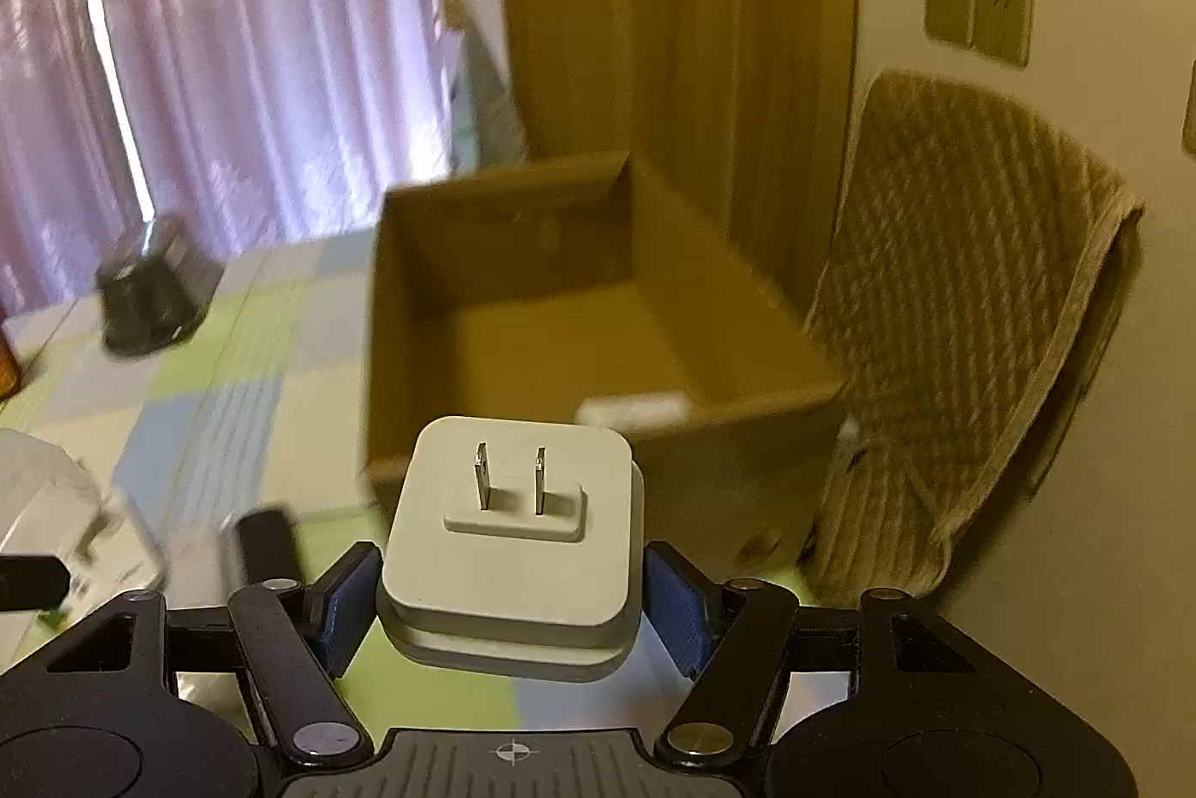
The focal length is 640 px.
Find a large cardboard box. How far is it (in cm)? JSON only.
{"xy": [530, 290], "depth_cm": 56.8}
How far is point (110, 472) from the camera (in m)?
0.448
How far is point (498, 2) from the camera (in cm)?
63.8
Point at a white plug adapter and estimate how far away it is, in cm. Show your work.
Location: (511, 567)
Endpoints: (390, 534), (640, 559)
Apparent size = √((640 − 390)² + (559 − 534)²) = 251 px
Actual size ≈ 5.0 cm
Distance from the camera = focal length × actual size / apparent size = 640 × 5.0 / 251 = 12.7 cm
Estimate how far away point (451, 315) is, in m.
0.567
